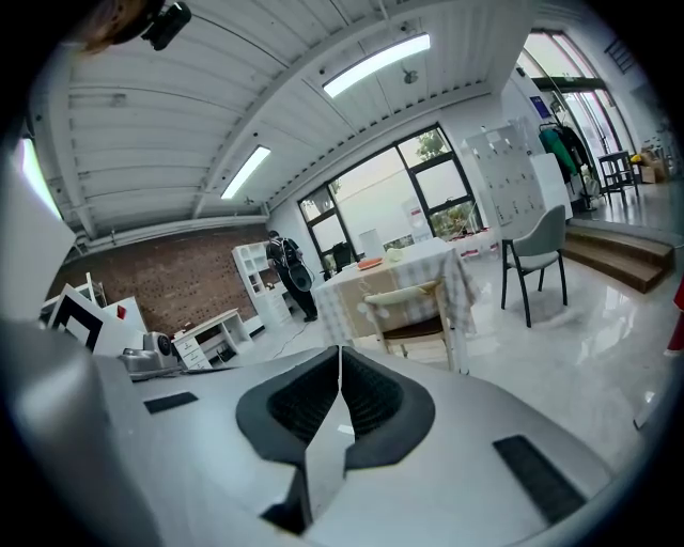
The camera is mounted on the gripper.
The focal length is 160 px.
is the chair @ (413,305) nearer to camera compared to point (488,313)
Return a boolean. True
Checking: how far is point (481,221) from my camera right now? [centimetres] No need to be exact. 226 centimetres
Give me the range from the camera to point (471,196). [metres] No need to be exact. 2.22 metres
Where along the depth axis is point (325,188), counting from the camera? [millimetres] 3502 millimetres
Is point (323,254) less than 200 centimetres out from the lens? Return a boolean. False
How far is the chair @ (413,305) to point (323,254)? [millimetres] 3414 millimetres
